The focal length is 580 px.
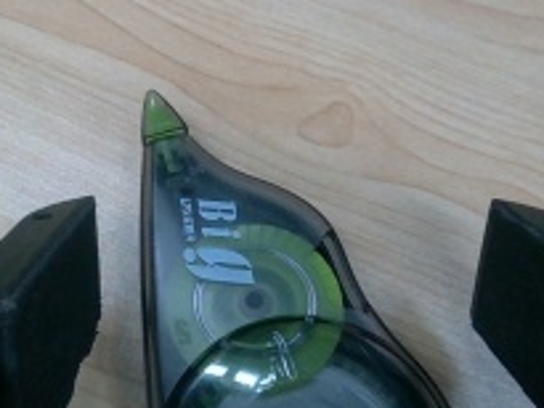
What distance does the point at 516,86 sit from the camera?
15.0 centimetres

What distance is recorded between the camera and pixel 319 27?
153mm

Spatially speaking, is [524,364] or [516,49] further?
[516,49]

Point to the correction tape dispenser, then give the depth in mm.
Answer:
[272, 382], 91 mm

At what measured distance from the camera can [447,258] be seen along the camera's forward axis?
0.404ft

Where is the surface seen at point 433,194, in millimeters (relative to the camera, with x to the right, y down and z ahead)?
(36, -2, 131)

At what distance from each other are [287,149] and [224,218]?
33mm

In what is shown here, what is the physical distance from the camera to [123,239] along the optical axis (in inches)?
4.58

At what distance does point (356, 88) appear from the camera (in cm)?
14.3

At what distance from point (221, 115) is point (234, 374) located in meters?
0.065

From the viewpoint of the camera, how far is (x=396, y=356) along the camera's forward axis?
95mm

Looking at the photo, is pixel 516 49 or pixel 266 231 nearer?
pixel 266 231

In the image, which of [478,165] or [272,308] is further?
[478,165]

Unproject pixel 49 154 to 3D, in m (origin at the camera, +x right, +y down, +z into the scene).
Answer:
(-0.049, -0.011, 0.124)

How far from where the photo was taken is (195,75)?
14.0 cm

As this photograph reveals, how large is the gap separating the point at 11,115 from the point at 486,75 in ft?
0.382

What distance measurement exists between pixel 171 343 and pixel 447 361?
54 millimetres

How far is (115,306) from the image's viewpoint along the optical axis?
0.360 feet
